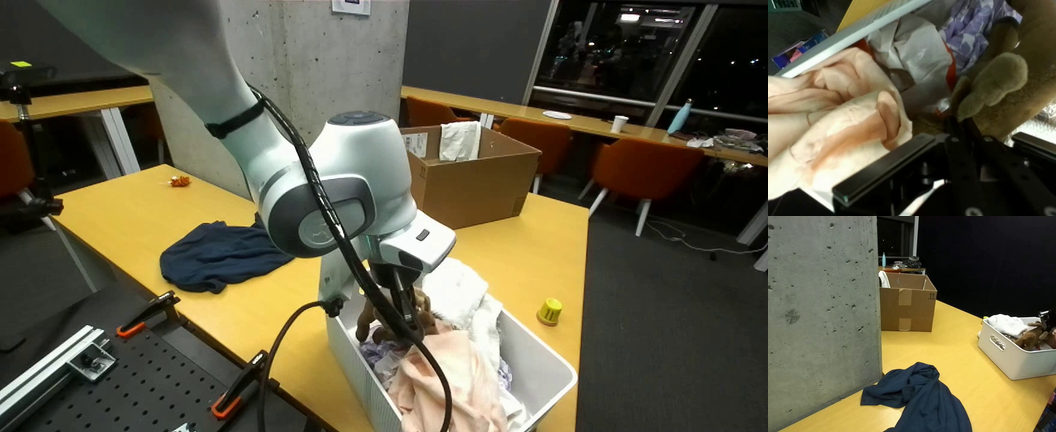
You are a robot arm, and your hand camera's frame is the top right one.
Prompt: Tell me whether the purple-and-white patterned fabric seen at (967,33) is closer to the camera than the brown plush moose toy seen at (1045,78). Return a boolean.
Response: false

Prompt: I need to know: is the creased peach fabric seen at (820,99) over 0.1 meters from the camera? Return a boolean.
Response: true

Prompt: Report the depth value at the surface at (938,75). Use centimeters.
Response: 23.3 centimeters

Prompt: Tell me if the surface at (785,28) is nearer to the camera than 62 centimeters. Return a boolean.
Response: false

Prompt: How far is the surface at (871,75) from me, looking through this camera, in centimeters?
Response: 17.7 centimeters

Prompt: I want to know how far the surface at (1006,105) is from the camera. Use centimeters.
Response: 14.6 centimeters

